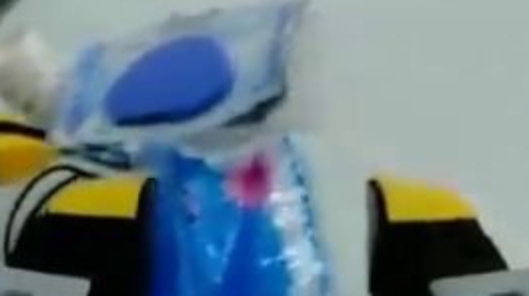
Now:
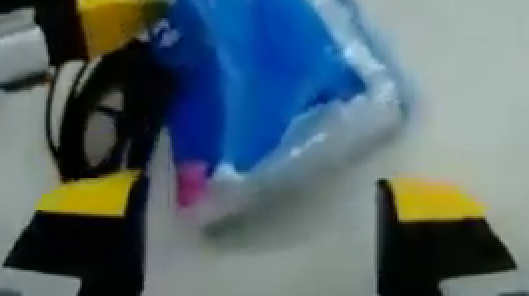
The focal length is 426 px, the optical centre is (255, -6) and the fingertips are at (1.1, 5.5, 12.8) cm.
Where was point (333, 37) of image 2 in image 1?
[294, 294]
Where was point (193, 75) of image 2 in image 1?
[161, 277]
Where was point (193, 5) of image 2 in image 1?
[172, 215]
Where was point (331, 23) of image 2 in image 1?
[297, 278]
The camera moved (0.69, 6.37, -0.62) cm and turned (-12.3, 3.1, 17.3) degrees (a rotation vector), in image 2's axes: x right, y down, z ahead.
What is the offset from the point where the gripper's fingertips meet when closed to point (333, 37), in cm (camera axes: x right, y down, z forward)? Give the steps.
Match in image 1: (294, 294)
Lens distortion: too large to triangulate
Depth ≈ 15.9 cm
Right of the camera = (x − centre x) × depth / focal length = (333 − 255) × 15.9 / 426 = 2.9 cm
Down from the camera = (y − centre y) × depth / focal length = (37 − (-6)) × 15.9 / 426 = 1.6 cm
Offset = (right, down, depth) − fingertips = (2.9, 1.6, 15.9) − (1.1, 5.5, 12.8) = (1.8, -3.9, 3.1) cm
If I closed now, would that point be between the fingertips? no
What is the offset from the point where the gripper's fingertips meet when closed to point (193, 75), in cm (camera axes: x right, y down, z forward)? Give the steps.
Match in image 1: (161, 277)
Lens distortion: too large to triangulate
Depth ≈ 18.4 cm
Right of the camera ≈ -2.8 cm
Down from the camera ≈ 3.6 cm
Offset = (right, down, depth) − fingertips = (-2.8, 3.6, 18.4) − (1.1, 5.5, 12.8) = (-3.9, -1.9, 5.6) cm
If I closed now, would that point be between the fingertips? no
